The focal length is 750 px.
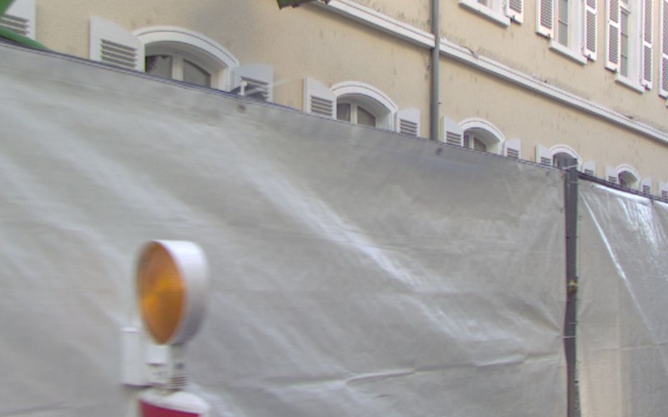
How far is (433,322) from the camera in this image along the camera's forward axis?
7.72 feet

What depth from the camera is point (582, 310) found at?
10.3 feet

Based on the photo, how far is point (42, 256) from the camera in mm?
1246

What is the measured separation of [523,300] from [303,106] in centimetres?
124

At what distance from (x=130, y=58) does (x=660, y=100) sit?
1797 centimetres

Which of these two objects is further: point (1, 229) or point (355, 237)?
point (355, 237)

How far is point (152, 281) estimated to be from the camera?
1.39 meters

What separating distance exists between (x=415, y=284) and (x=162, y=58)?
3.53ft

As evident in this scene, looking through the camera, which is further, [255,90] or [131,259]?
[255,90]

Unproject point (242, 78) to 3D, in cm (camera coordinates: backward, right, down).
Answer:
(-181, -22, -30)

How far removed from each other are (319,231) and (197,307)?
17.3 inches

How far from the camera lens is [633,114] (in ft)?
52.8

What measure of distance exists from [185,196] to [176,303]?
340 millimetres

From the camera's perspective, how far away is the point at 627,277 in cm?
339

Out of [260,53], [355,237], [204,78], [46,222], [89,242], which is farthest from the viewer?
[355,237]

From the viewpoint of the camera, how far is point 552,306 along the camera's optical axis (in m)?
2.98

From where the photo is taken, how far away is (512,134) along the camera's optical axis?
1266cm

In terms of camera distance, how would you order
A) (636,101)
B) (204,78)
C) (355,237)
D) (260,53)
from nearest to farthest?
(204,78)
(260,53)
(355,237)
(636,101)

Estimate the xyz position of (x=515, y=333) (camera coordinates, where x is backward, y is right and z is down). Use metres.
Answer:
(-2.76, 0.66, 0.44)

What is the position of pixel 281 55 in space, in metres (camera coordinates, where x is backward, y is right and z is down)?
(-1.93, -0.14, -0.37)

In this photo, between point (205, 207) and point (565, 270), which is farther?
point (565, 270)

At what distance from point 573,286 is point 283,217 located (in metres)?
1.85

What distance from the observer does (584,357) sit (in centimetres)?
318
